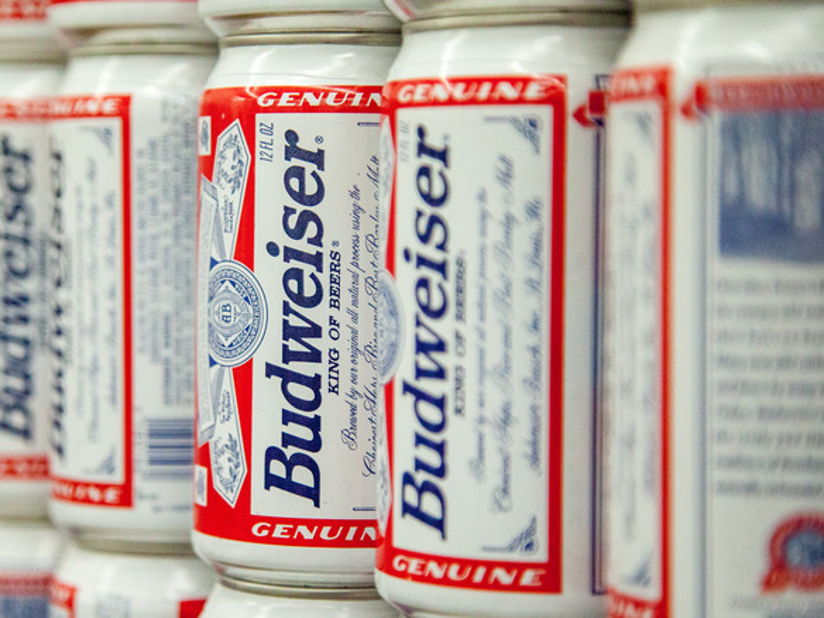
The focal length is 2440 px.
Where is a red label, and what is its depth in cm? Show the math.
Position in the image: (411, 528)
Edges: (466, 587), (479, 79)
Apparent size = sqrt((479 - 466)^2 + (587 - 79)^2) = 508 px
Physical size: about 9.8 cm
Distance from the camera = focal length * physical size / apparent size = 2440 * 9.8 / 508 = 47.1 cm
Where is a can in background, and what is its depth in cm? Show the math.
Position in the image: (124, 282)
Edges: (120, 536), (129, 28)
Apparent size = sqrt((129 - 120)^2 + (536 - 28)^2) = 508 px
Physical size: about 11.9 cm
Distance from the camera = focal length * physical size / apparent size = 2440 * 11.9 / 508 = 57.2 cm
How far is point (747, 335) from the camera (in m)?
0.423
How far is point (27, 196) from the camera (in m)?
0.627
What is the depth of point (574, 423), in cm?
46.7
